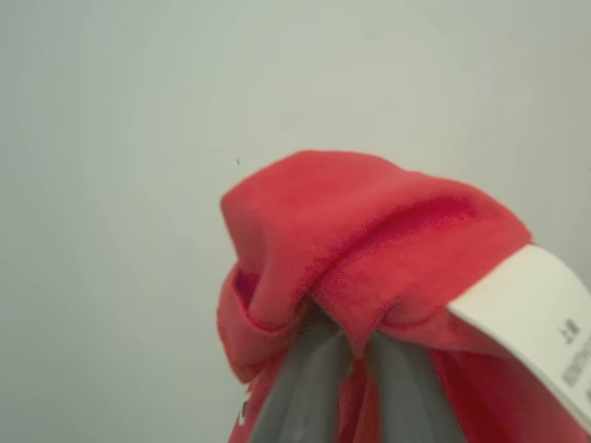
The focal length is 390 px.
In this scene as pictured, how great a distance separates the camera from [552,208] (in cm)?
56.4

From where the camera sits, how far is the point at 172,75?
52.1cm

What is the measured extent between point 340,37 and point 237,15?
0.416ft

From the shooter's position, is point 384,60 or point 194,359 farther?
point 194,359

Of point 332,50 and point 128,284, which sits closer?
point 332,50

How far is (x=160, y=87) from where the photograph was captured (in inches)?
20.74

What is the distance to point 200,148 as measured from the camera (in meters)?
0.55

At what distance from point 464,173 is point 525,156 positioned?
9.9 centimetres

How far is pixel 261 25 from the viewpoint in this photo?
49.7 centimetres

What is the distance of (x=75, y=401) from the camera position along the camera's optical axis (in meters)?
0.71

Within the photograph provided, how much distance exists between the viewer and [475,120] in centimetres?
52.5

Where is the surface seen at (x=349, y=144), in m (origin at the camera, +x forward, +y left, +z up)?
(0.545, -0.076, 0.108)

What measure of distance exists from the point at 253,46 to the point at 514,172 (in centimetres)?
41.5

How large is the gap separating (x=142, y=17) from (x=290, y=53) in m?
0.18

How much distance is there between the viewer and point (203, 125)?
54.2 cm

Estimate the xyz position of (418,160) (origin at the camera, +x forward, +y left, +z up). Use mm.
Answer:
(546, -179, 89)

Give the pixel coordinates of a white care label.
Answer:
[556,329]
